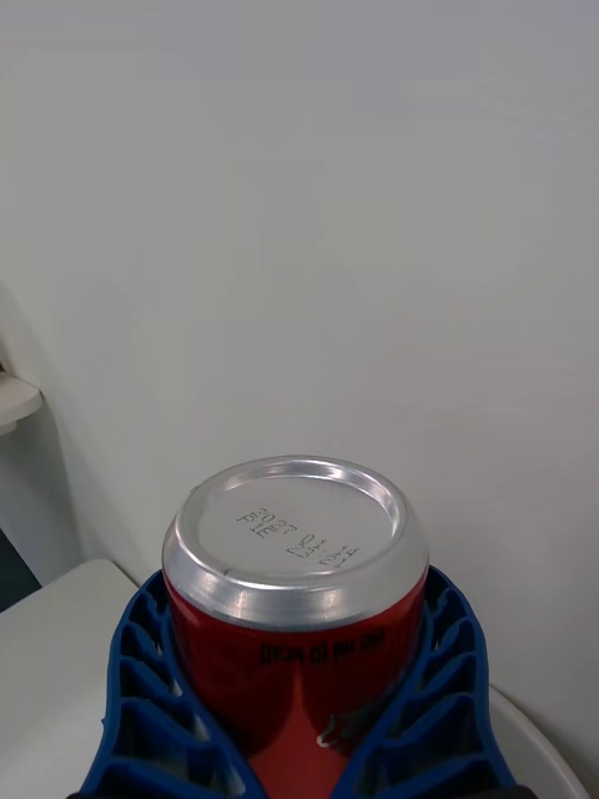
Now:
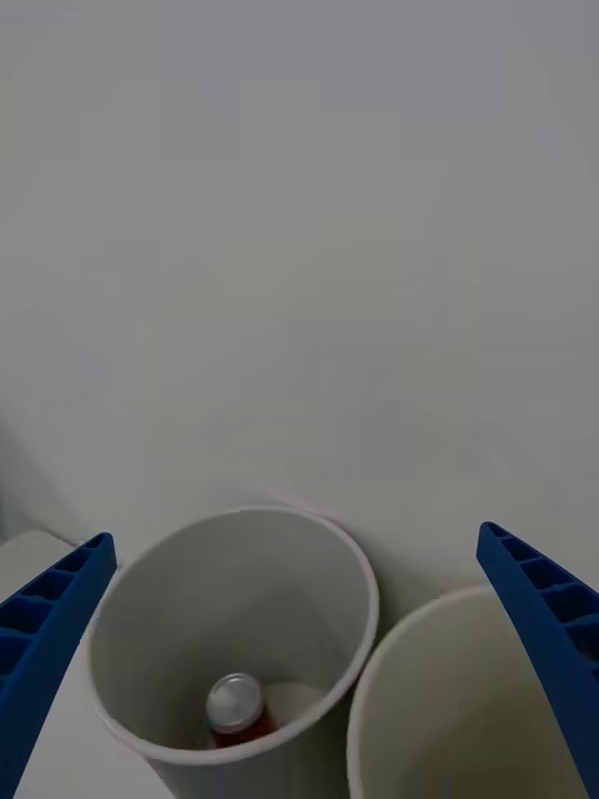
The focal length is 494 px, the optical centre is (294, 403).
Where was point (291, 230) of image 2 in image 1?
[533, 133]
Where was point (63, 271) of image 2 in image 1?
[127, 253]
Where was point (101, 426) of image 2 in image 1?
[171, 465]
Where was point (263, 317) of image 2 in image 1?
[436, 329]
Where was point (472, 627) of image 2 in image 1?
out of view
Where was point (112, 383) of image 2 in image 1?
[185, 413]
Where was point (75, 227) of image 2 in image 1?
[141, 186]
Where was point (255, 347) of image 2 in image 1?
[410, 384]
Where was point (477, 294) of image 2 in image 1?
out of view
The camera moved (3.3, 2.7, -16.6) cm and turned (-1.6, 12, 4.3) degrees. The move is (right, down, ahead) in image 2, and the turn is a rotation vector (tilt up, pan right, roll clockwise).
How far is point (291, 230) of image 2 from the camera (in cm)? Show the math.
In image 1: (533, 133)
Lens distortion: small
Corrected for the turn = (533, 133) rotated by (1.6, -12, -4.3) degrees = (399, 122)
Parallax in x = 399 - 291 = 108 px
Pixels from centre = 399 - 294 = 105 px
Depth = (focal length × move right - pixels from centre × move ahead) / parallax = (494 × 3.3 - 105 × (-16.6)) / 108 = (1630.2 - (-1743)) / 108 = 3373.2 / 108 = 31.2 cm
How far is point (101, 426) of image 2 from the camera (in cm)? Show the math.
In image 1: (171, 465)
Lens distortion: small
Corrected for the turn = (171, 465) rotated by (1.6, -12, -4.3) degrees = (59, 469)
Parallax in y = 469 - 426 = 43 px
Pixels from centre = 469 - 403 = 66 px
Depth = (focal length × move down - pixels from centre × move ahead) / parallax = (494 × 2.7 - 66 × (-16.6)) / 43 = (1333.8 - (-1095.6)) / 43 = 2429.4 / 43 = 56.5 cm
